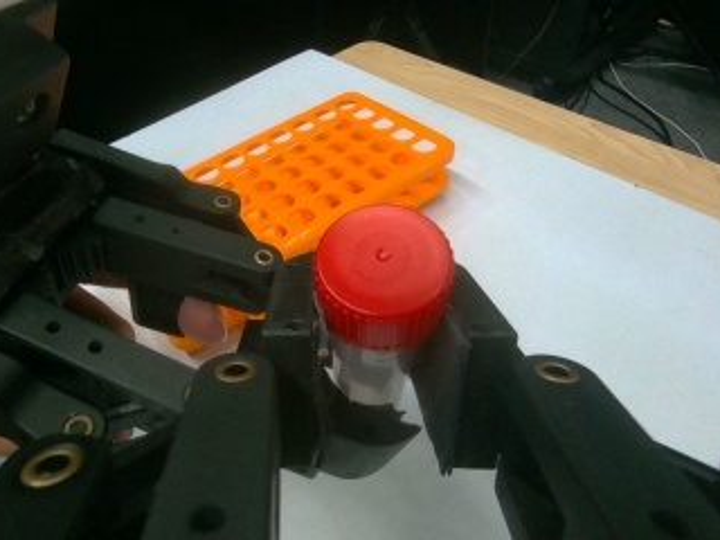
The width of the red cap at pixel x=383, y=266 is 2.2 cm.
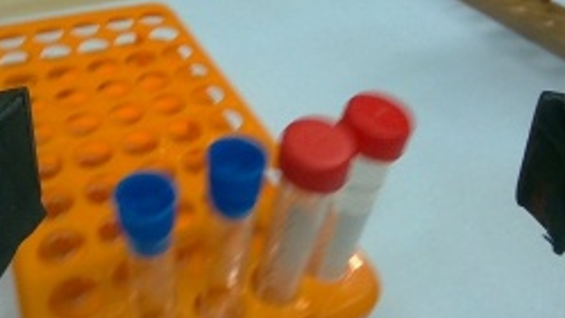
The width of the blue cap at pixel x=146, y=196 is 1.3 cm.
